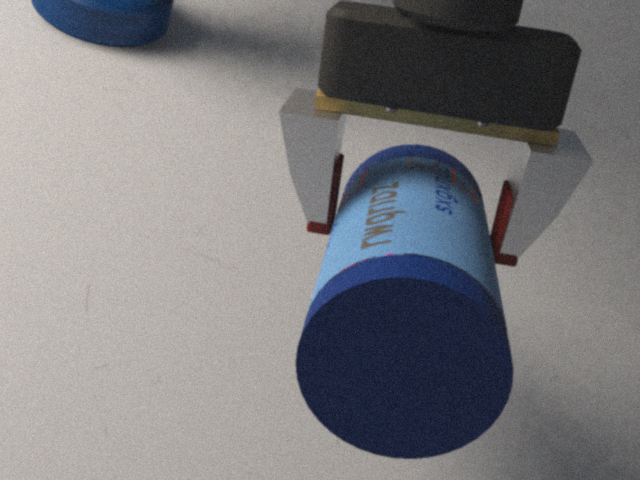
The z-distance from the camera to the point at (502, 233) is 0.288 m.
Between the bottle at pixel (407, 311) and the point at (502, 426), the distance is 0.230 m.
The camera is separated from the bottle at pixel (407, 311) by 0.214 m.
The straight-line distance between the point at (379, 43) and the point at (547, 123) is 0.067 m.
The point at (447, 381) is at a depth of 0.222 m.
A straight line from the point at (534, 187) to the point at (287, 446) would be 0.177 m long.
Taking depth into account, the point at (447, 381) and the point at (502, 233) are 0.087 m apart.
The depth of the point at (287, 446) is 0.359 m.
